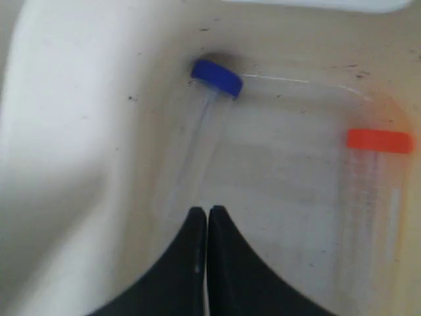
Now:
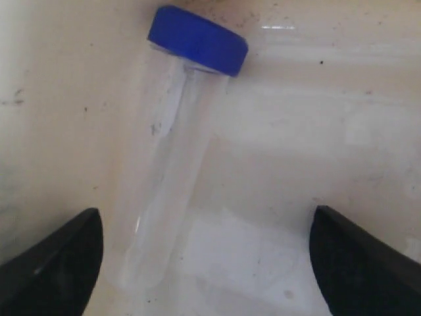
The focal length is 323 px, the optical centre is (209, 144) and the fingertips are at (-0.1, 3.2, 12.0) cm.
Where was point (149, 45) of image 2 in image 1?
[189, 79]
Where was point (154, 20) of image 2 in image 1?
[194, 66]
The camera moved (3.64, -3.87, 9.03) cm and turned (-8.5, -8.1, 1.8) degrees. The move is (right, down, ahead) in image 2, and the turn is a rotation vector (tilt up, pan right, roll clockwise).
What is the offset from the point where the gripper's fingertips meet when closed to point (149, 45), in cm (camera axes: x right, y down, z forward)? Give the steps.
Match in image 1: (189, 79)
Lens distortion: small
With the camera's turn undone = (189, 79) rotated by (8.5, 8.1, -1.8) degrees = (232, 27)
Shift in x = 232 - 149 = 83 px
Pixels from centre = 232 - 209 = 23 px
Depth = (focal length * move right - pixels from centre * move ahead) / shift = (323 * 3.64 - 23 * 9.03) / 83 = (1175.72 - 207.69) / 83 = 968.03 / 83 = 11.7 cm
Right of the camera = (x - centre x) * depth / focal length = (149 - 209) * 11.7 / 323 = -2.2 cm
Down from the camera = (y - centre y) * depth / focal length = (45 - 144) * 11.7 / 323 = -3.6 cm
Offset = (right, down, depth) - fingertips = (-2.2, -3.6, 11.7) - (-0.1, 3.2, 12.0) = (-2.1, -6.8, -0.3) cm
Between the fingers? no
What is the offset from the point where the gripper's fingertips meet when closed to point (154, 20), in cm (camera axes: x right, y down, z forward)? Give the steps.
Match in image 1: (194, 66)
Lens distortion: small
With the camera's turn undone = (194, 66) rotated by (8.5, 8.1, -1.8) degrees = (237, 12)
Shift in x = 237 - 154 = 83 px
Pixels from centre = 237 - 209 = 28 px
Depth = (focal length * move right - pixels from centre * move ahead) / shift = (323 * 3.64 - 28 * 9.03) / 83 = (1175.72 - 252.84) / 83 = 922.88 / 83 = 11.1 cm
Right of the camera = (x - centre x) * depth / focal length = (154 - 209) * 11.1 / 323 = -1.9 cm
Down from the camera = (y - centre y) * depth / focal length = (20 - 144) * 11.1 / 323 = -4.3 cm
Offset = (right, down, depth) - fingertips = (-1.9, -4.3, 11.1) - (-0.1, 3.2, 12.0) = (-1.8, -7.5, -0.9) cm
Between the fingers? no
